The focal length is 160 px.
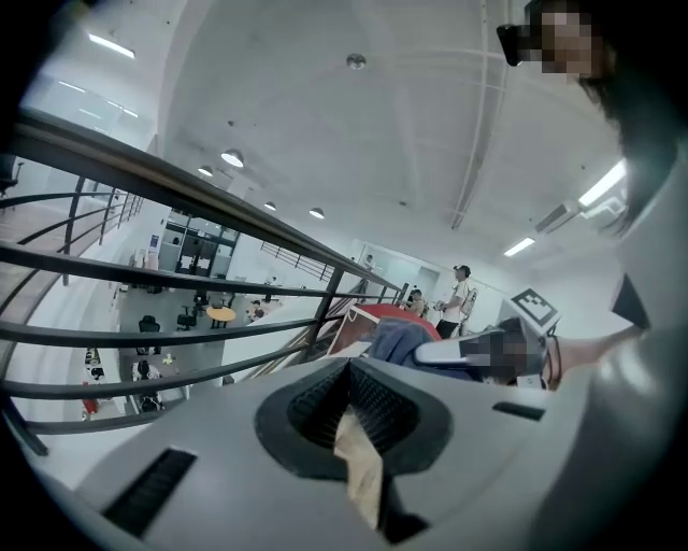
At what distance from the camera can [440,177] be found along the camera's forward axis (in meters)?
3.19

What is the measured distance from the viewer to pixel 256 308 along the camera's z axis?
16.046 feet

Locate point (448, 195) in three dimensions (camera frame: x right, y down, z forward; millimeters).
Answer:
(2693, -2151, 3645)

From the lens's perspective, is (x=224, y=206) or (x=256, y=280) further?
(x=256, y=280)

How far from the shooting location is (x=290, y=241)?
0.61 meters

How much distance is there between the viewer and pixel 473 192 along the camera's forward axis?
2.84 meters

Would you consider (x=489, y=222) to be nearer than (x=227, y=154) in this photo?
No

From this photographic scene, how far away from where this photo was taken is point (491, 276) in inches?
173.11

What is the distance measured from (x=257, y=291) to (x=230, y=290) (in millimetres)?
113

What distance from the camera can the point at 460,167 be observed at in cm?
260.8

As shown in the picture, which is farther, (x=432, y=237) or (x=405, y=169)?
(x=432, y=237)

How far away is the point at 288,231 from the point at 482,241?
6.32 meters

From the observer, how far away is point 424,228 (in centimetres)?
536.2

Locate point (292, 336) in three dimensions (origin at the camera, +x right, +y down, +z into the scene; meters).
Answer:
(-1.266, 1.402, 3.550)

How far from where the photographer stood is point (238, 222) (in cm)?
41.0

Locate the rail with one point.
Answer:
(160, 179)

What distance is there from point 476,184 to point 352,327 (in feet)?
12.56

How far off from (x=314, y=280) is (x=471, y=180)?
657.5 centimetres
